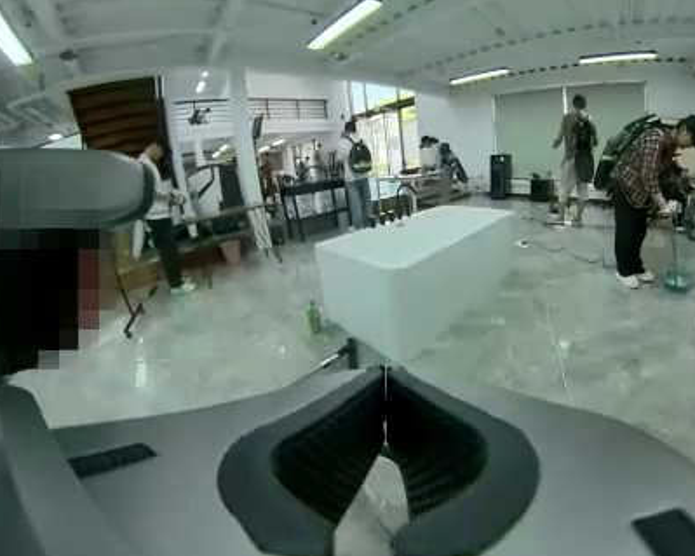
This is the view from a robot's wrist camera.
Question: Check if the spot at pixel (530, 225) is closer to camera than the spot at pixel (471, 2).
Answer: Nope.

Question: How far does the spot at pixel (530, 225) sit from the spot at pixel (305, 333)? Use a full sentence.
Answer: Between the spot at pixel (305, 333) and the spot at pixel (530, 225), the distance is 11.5 ft.

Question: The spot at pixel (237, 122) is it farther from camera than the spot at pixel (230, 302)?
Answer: Yep.

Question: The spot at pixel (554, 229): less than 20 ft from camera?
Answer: Yep.

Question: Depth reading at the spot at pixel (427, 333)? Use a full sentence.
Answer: From the look of it, the spot at pixel (427, 333) is 4.9 ft from the camera.

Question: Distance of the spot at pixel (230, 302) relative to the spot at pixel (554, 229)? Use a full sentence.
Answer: A straight line from the spot at pixel (554, 229) to the spot at pixel (230, 302) would be 13.7 ft long.

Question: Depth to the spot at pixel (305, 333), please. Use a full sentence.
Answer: The depth of the spot at pixel (305, 333) is 6.1 ft.

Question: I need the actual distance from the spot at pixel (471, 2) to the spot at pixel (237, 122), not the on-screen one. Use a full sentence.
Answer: As the crow flies, the spot at pixel (471, 2) to the spot at pixel (237, 122) is 11.0 ft.

